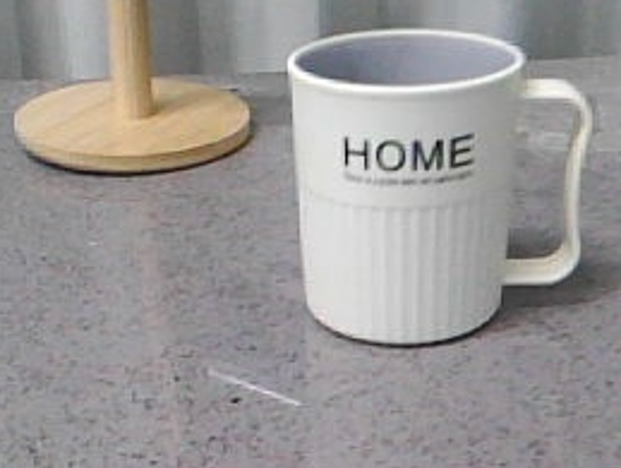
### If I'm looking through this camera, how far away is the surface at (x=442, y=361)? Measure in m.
0.419 metres

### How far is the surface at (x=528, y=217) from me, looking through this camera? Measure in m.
0.539 metres

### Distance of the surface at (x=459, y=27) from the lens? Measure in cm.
84.8 centimetres

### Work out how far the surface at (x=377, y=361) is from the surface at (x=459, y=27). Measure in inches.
18.7 inches

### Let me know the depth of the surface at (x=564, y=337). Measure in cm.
43.3 centimetres

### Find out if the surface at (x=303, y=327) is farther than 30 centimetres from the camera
yes

